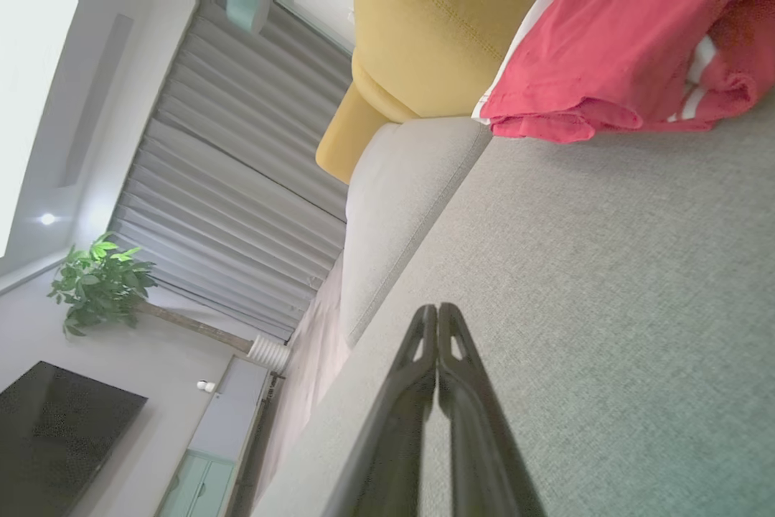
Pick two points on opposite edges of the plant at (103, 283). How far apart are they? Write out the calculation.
True size ≈ 84.7 cm
Endpoints: (76, 335), (121, 250)
Apparent size = √((121 − 76)² + (335 − 250)²) = 96 px
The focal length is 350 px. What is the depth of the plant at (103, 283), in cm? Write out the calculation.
Distance = focal length × true size ÷ apparent size = 350 × 84.7 ÷ 96 = 308.8 cm
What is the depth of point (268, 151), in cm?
352.2
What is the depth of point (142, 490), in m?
2.176
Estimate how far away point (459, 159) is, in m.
0.644
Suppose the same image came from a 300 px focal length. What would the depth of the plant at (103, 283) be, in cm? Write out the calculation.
Distance = focal length × true size ÷ apparent size = 300 × 84.7 ÷ 96 = 264.7 cm
